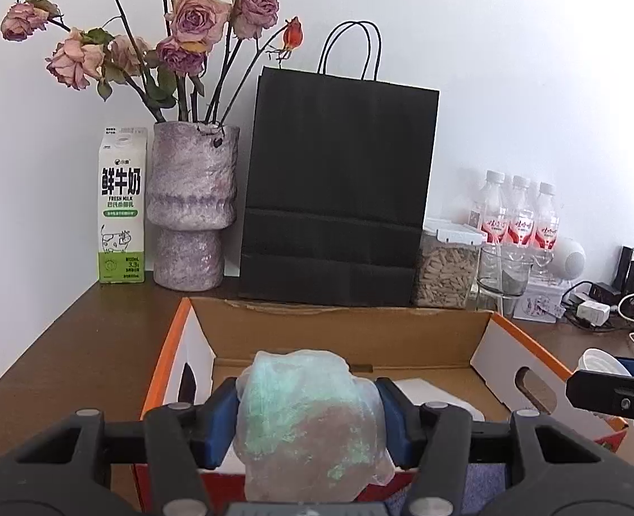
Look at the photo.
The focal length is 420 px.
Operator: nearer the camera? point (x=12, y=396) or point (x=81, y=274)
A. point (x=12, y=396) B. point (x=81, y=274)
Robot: A
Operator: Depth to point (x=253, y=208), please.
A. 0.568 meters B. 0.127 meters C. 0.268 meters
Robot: A
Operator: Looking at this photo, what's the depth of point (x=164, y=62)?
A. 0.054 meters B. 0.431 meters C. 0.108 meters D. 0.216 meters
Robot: B
